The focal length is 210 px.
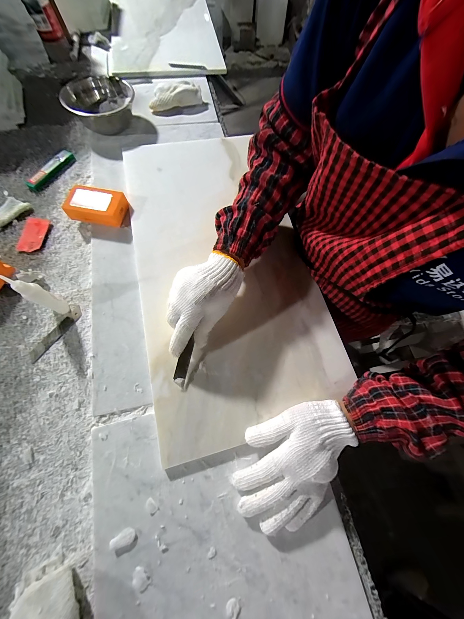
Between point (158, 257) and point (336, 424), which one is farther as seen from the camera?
point (158, 257)

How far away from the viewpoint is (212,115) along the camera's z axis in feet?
1.70

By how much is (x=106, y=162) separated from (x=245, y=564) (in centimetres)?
72.2

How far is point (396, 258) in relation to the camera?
0.18m

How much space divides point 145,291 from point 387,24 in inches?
14.29

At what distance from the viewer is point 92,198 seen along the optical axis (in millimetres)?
374

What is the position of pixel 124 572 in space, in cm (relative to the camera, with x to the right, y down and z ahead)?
(-12.5, 30.5, 23.9)

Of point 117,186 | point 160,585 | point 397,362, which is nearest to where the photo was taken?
point 160,585

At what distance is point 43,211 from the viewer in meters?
0.41

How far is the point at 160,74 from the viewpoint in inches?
22.04

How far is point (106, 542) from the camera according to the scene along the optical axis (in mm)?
247

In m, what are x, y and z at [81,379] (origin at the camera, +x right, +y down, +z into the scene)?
(-0.226, 0.105, 0.310)

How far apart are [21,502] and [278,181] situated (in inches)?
21.09

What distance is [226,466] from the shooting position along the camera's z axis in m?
0.28

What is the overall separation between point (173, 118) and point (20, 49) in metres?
0.52

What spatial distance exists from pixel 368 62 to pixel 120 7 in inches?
43.61

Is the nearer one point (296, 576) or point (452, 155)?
point (452, 155)

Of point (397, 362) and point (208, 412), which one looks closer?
point (208, 412)

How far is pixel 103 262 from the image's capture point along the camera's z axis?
370 millimetres

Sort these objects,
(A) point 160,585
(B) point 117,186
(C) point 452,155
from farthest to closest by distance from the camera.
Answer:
(B) point 117,186 > (A) point 160,585 > (C) point 452,155

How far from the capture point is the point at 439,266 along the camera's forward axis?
17.0 cm

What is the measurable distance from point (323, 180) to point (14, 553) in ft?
1.83

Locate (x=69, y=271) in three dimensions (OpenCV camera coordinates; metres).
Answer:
(-0.291, -0.067, 0.370)
